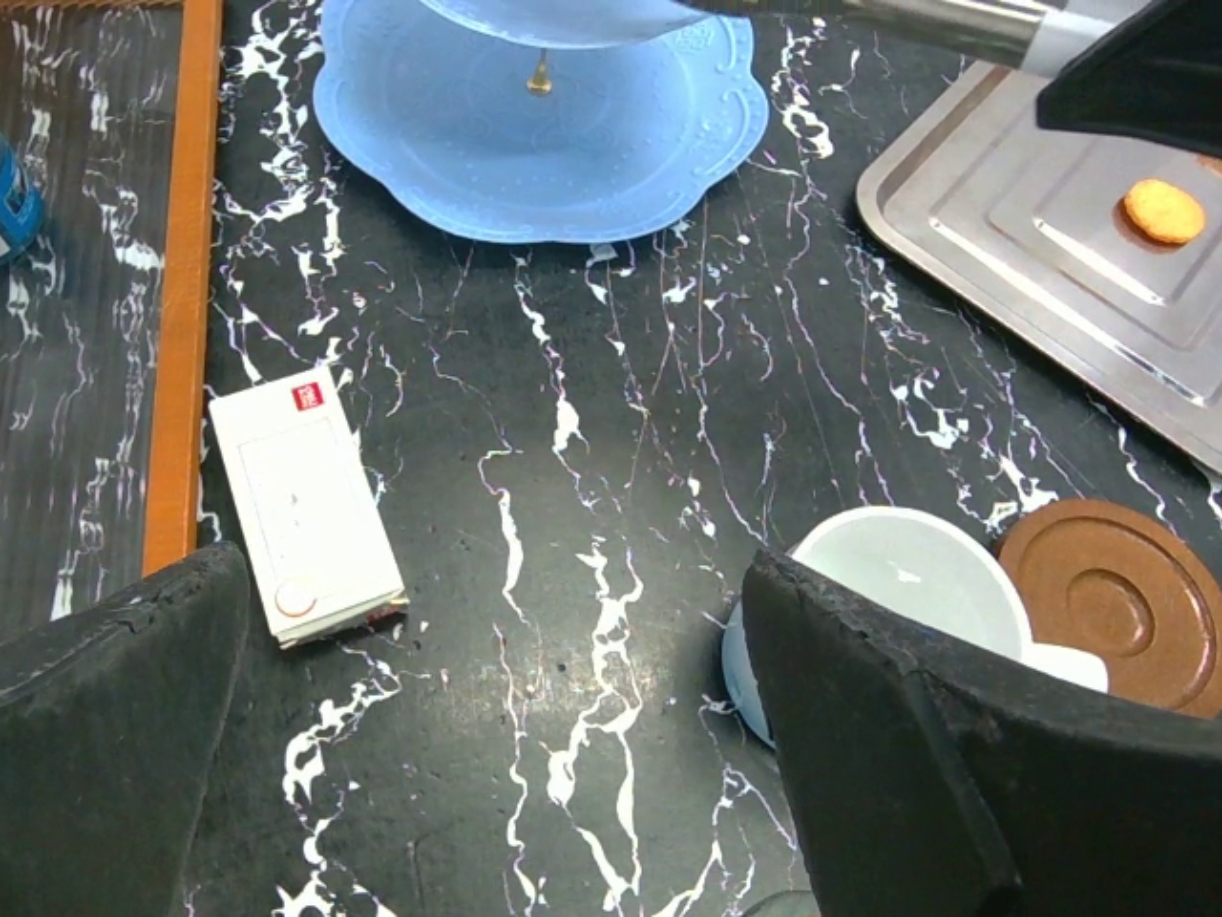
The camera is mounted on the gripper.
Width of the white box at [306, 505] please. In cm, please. Approx. 5.5 centimeters
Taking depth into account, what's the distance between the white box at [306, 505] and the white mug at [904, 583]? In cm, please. Approx. 23.4 centimeters
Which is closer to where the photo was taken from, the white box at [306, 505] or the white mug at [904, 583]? The white mug
